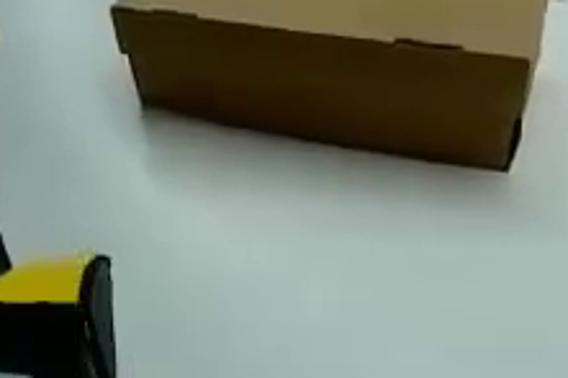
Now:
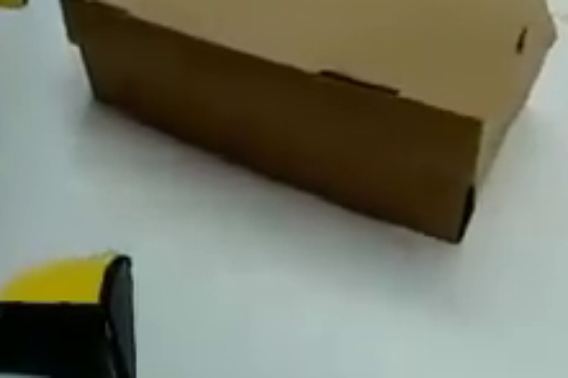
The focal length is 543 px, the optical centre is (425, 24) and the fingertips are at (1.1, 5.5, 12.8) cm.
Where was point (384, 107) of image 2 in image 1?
[449, 62]
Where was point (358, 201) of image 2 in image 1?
[412, 149]
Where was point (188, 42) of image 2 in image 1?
[260, 33]
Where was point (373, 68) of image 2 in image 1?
[431, 33]
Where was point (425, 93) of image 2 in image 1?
[480, 46]
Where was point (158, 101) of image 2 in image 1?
[209, 94]
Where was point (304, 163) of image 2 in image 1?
[367, 124]
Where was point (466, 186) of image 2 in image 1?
[514, 120]
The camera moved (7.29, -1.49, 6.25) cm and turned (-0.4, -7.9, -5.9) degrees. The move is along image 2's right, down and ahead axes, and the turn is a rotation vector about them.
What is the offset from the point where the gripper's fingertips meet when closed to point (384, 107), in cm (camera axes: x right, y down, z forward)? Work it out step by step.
Match in image 1: (449, 62)
Lens distortion: small
With the camera's turn undone = (449, 62) rotated by (0.4, 7.9, 5.9) degrees = (521, 65)
Disparity in x = 521 - 384 = 137 px
Pixels from centre = 521 - 425 = 96 px
Depth = (focal length × move right - pixels from centre × move ahead) / disparity = (543 × 7.29 - 96 × 6.25) / 137 = (3958.47 - 600) / 137 = 3358.47 / 137 = 24.5 cm
Right of the camera = (x - centre x) × depth / focal length = (384 - 425) × 24.5 / 543 = -1.8 cm
Down from the camera = (y - centre y) × depth / focal length = (107 - 24) × 24.5 / 543 = 3.7 cm
From the fingertips = (right, down, depth) - fingertips = (-1.8, 3.7, 24.5) - (1.1, 5.5, 12.8) = (-2.9, -1.8, 11.7) cm
Between the fingers? no
